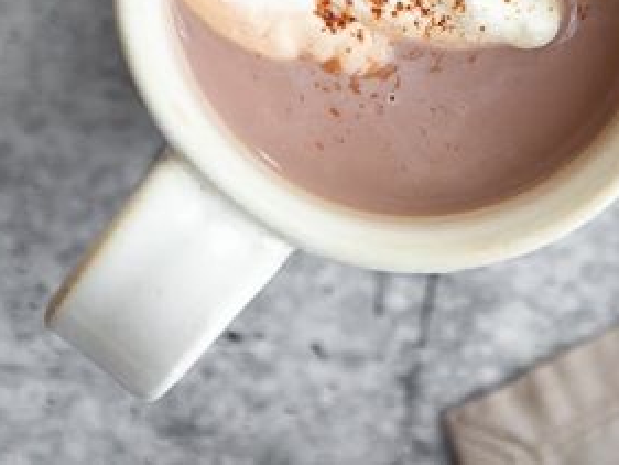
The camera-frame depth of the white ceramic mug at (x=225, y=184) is 383 millimeters.
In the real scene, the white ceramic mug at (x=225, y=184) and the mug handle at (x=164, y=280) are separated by 17 millimeters, point to point.
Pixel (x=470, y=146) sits 405 millimeters from the camera.
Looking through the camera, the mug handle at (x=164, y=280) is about 378 millimeters away.
